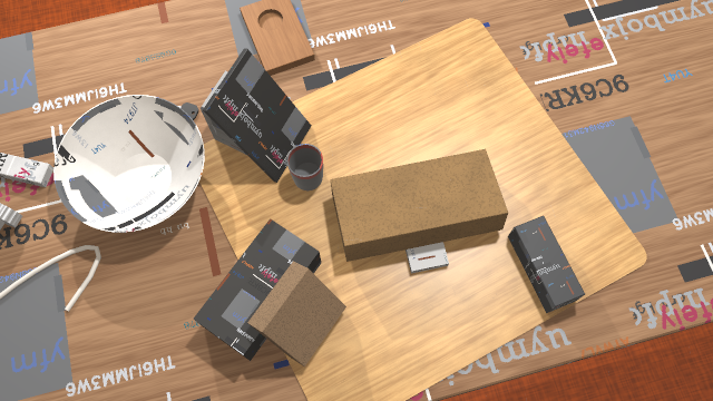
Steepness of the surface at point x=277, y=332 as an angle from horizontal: 55 deg
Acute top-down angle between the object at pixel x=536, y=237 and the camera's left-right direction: 68 deg
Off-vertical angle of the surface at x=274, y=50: 90 deg
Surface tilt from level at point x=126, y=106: 54 deg
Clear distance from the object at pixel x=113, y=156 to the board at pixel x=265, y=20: 5 inches
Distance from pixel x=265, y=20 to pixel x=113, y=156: 10 inches
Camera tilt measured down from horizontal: 70 deg
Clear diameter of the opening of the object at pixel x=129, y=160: 6 inches
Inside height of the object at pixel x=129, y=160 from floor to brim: 2 inches
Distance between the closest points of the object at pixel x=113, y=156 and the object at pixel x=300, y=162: 3 inches
